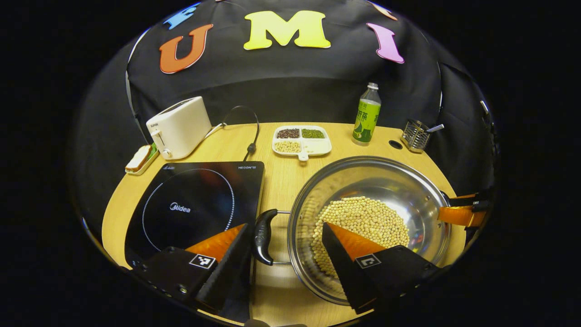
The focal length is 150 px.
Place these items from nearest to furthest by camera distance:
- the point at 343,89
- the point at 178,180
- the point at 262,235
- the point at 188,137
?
1. the point at 262,235
2. the point at 178,180
3. the point at 188,137
4. the point at 343,89

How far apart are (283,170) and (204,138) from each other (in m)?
0.326

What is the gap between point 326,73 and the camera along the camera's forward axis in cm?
43.8

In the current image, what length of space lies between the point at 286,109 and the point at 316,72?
0.211 m

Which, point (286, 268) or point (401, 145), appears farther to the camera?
point (401, 145)

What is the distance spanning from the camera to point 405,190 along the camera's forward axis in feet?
0.653

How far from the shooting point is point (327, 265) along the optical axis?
14.1 centimetres

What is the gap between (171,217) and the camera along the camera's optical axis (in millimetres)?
155

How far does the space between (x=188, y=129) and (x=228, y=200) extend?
30.4 cm

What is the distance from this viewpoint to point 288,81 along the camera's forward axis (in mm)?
463

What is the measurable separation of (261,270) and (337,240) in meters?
0.129

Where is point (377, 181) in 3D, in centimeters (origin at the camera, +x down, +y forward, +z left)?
(3.2, 22.6, -15.8)

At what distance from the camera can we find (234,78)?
0.435 meters

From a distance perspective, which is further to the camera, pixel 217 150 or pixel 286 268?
pixel 217 150

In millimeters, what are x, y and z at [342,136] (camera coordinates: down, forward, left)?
(-97, 404, -157)

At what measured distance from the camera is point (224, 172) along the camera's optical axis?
0.241 m

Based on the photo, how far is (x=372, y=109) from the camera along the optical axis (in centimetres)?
29.0

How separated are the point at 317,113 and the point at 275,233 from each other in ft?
1.758

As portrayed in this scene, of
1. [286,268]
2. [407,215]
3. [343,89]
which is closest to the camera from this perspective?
[286,268]

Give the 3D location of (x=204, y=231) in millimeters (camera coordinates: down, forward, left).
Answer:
(98, 148, 110)

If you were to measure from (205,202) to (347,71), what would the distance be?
2.127 ft

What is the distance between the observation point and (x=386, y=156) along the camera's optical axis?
0.333 m

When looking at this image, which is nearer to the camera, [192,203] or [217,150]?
[192,203]
